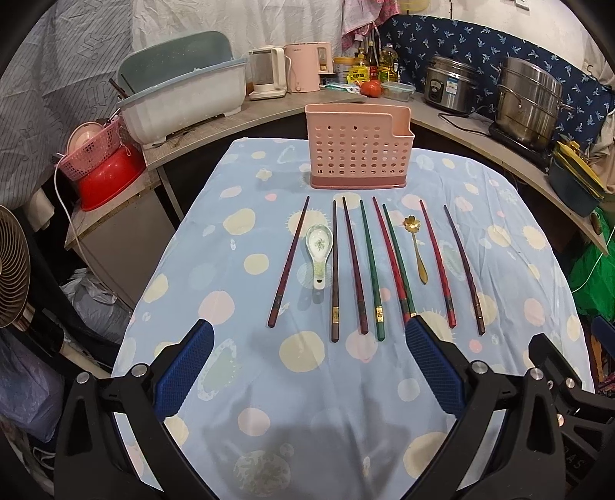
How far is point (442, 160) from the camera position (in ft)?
1.527

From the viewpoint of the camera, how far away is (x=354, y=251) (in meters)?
0.315

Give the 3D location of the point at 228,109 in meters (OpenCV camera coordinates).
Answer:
(-0.247, -0.438, 0.619)

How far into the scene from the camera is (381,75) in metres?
0.935

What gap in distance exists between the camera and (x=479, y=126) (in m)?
0.707

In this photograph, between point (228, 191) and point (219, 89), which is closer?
point (228, 191)

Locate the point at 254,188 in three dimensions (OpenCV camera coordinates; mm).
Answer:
(-99, -115, 425)

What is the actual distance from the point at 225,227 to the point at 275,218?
8.1 cm

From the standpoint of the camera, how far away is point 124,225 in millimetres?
529

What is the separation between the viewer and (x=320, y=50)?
71.0cm

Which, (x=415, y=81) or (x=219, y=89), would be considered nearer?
(x=219, y=89)

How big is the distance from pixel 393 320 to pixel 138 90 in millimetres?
955

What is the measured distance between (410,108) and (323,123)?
2.282ft

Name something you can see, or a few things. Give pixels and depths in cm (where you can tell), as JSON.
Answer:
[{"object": "blue cloth", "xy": [308, 404], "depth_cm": 18.9}, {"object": "pink perforated utensil holder", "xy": [358, 154], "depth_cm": 36.9}, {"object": "rice cooker", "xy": [450, 83], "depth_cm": 67.1}, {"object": "small gold spoon", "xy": [416, 246], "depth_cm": 31.7}, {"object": "fan", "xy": [12, 265]}, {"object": "white ceramic spoon", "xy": [320, 246], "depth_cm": 32.4}]

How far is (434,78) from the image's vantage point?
2.334 ft

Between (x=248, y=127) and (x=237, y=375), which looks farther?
(x=248, y=127)

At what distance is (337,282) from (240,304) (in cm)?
11.9

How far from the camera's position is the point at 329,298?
273 mm
